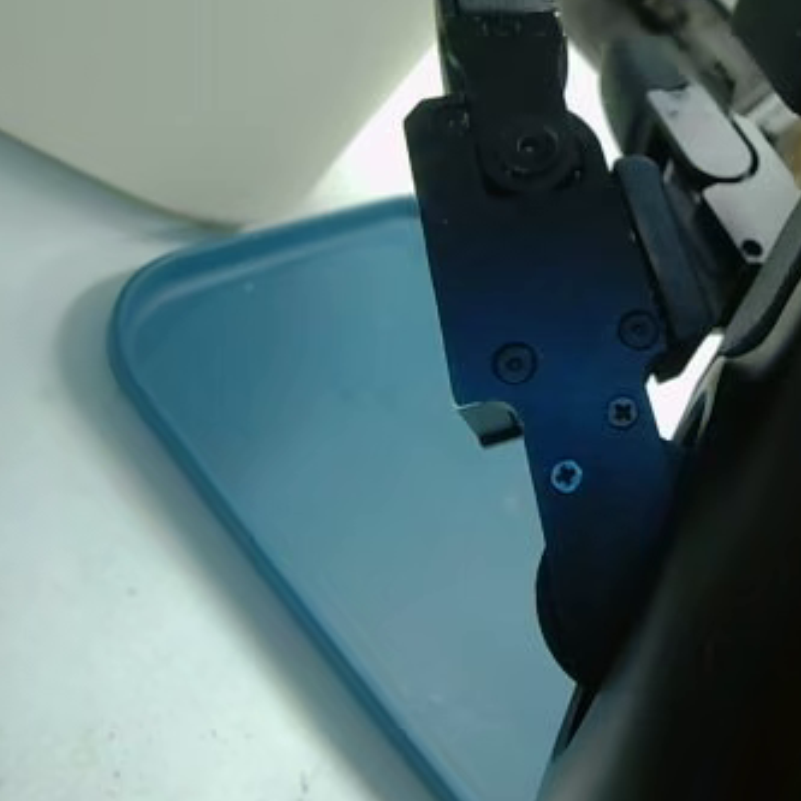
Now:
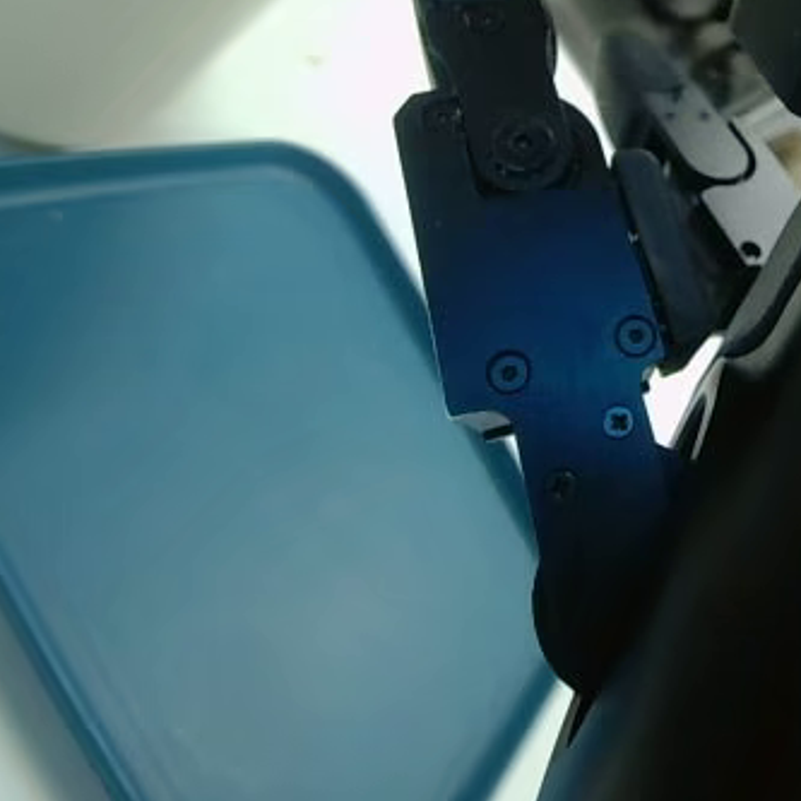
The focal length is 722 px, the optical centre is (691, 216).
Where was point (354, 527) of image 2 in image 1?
hidden
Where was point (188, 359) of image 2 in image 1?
[380, 398]
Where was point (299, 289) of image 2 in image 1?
hidden
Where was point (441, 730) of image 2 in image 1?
hidden
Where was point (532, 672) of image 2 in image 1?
hidden
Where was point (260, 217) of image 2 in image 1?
[404, 264]
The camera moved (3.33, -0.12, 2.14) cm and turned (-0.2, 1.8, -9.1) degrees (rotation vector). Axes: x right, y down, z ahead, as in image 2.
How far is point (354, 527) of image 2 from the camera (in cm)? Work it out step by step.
Same point in image 1: hidden, so can't triangulate
Depth: about 24.5 cm
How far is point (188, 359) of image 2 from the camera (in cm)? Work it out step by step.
Same point in image 1: (380, 398)
Lens distortion: small
With the camera's turn undone = (380, 398) rotated by (0.2, -1.8, 9.1) degrees = (328, 344)
Parallax in x = 328 - 188 = 140 px
Pixels from centre = 328 - 691 = -363 px
Depth = (focal length * move right - pixels from centre * move ahead) / parallax = (722 * 3.33 - (-363) * 2.14) / 140 = (2404.26 - (-776.82)) / 140 = 3181.08 / 140 = 22.7 cm
